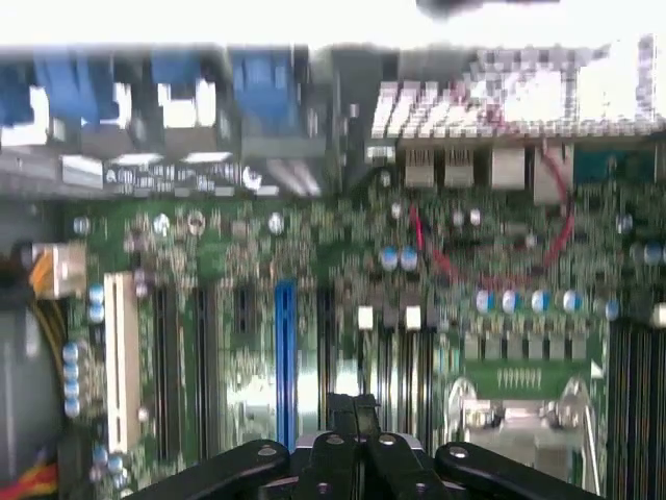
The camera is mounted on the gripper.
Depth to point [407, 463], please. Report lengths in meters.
approximately 0.087 m
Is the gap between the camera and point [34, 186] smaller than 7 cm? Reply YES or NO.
NO
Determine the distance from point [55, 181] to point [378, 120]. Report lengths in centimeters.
approximately 12.2 cm
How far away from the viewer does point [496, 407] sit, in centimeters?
approximately 20.1 cm
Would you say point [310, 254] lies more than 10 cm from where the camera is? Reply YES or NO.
YES
